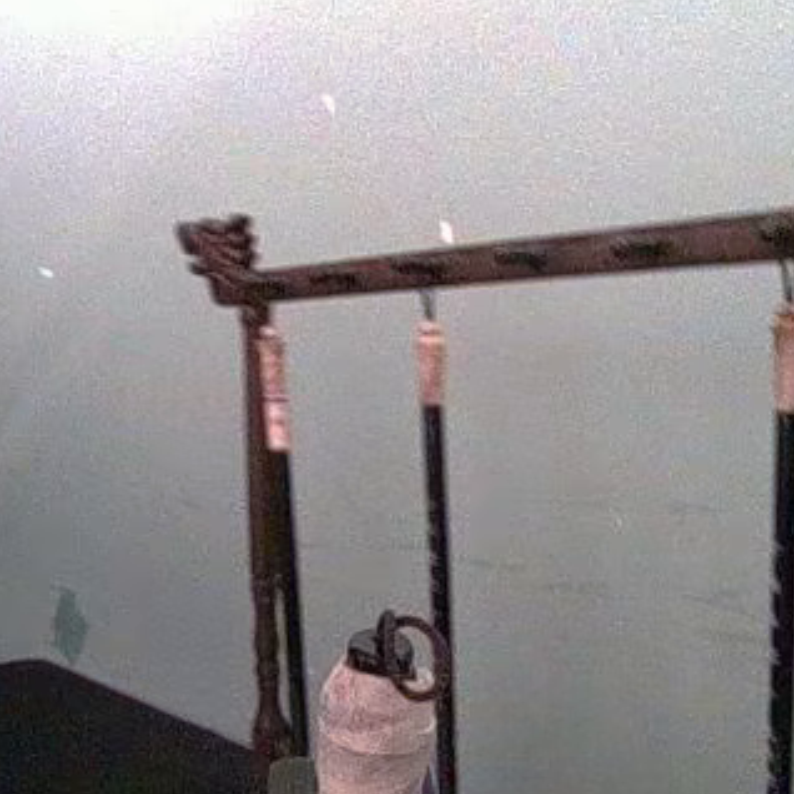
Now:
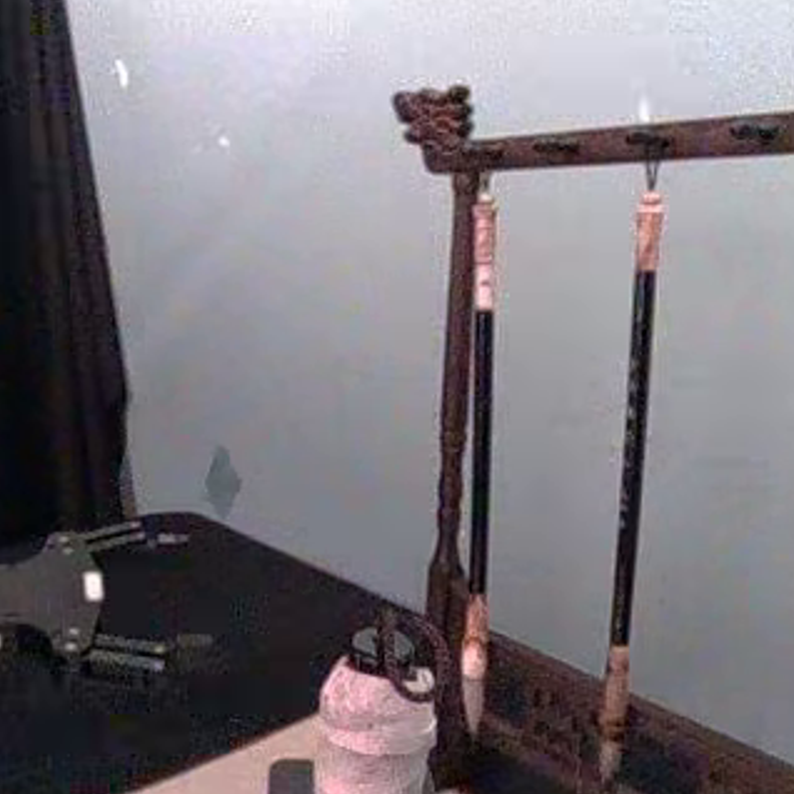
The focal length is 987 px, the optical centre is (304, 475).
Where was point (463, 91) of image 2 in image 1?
[243, 220]
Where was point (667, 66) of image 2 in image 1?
[465, 186]
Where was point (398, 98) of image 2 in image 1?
[181, 229]
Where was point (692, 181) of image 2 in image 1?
[500, 299]
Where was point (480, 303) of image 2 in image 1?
[274, 442]
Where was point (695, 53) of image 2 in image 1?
[489, 174]
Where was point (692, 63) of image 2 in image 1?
[488, 183]
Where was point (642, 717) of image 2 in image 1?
out of view
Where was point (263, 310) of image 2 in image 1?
[98, 444]
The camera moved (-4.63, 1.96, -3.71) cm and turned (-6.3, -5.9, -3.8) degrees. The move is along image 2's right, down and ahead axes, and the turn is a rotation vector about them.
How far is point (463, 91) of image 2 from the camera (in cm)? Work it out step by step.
Match in image 1: (243, 220)
Lens distortion: small
Without the rotation = (243, 220) rotated by (6.3, 5.9, 3.8) degrees = (366, 100)
Parallax in x = 366 - 463 = -97 px
Pixels from centre = 366 - 304 = 62 px
Depth = (focal length * move right - pixels from centre * move ahead) / parallax = (987 * (-4.63) - 62 * (-3.71)) / (-97) = (-4569.81 - (-230.02)) / (-97) = -4339.79 / (-97) = 44.7 cm
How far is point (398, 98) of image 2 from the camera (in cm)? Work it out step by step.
Match in image 1: (181, 229)
Lens distortion: small
Without the rotation = (181, 229) rotated by (6.3, 5.9, 3.8) degrees = (301, 108)
Parallax in x = 301 - 398 = -97 px
Pixels from centre = 301 - 304 = -3 px
Depth = (focal length * move right - pixels from centre * move ahead) / parallax = (987 * (-4.63) - (-3) * (-3.71)) / (-97) = (-4569.81 - 11.13) / (-97) = -4580.94 / (-97) = 47.2 cm
